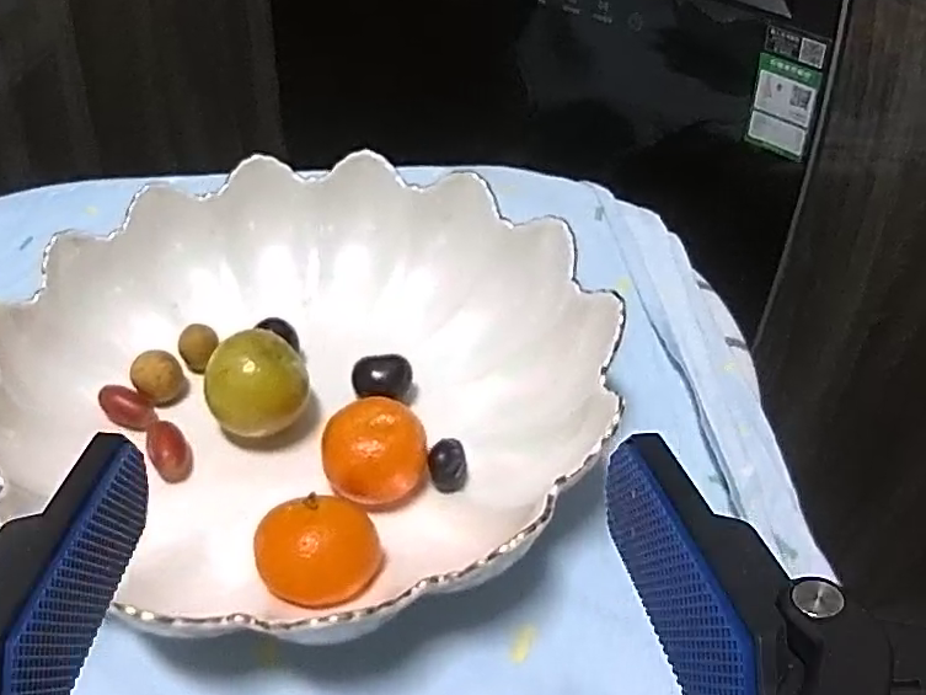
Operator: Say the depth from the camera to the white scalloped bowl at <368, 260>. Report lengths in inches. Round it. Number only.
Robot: 16
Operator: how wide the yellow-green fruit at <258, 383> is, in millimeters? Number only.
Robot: 46
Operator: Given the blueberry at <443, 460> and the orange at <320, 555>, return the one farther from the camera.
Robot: blueberry
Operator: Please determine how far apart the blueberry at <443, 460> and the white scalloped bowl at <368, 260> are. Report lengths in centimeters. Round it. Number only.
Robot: 14
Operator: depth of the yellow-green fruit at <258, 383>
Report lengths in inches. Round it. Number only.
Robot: 13
